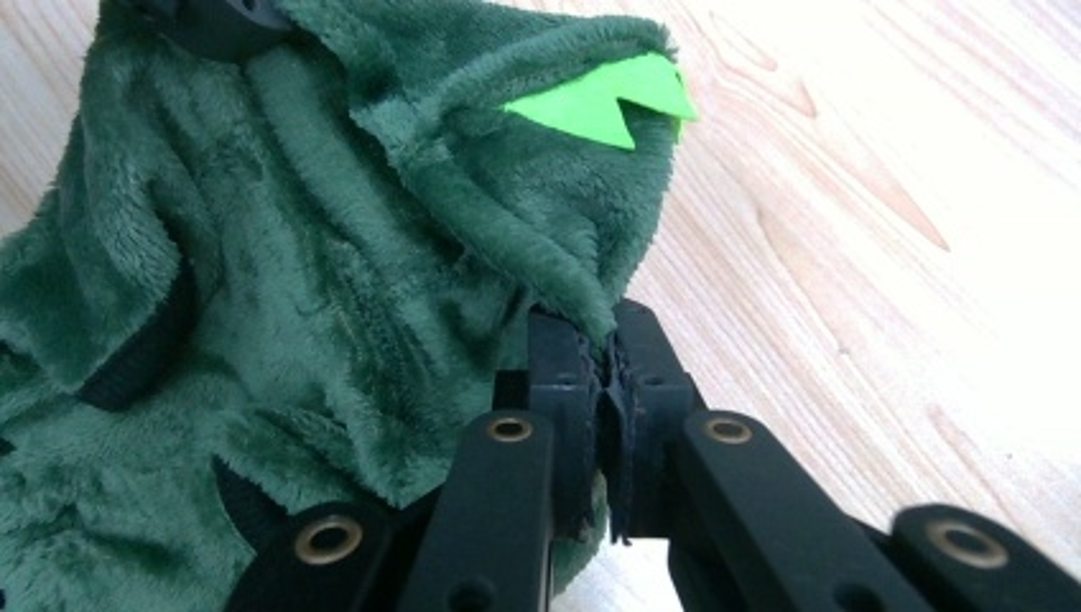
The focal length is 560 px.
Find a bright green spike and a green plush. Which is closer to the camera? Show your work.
Bright green spike: pixel (574, 108), depth ≈ 8.9 cm
Green plush: pixel (312, 223), depth ≈ 11.2 cm
Comparison: 8.9 < 11.2
Closer: bright green spike
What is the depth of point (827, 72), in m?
0.227
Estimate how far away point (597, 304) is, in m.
0.089
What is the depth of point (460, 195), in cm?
8.8
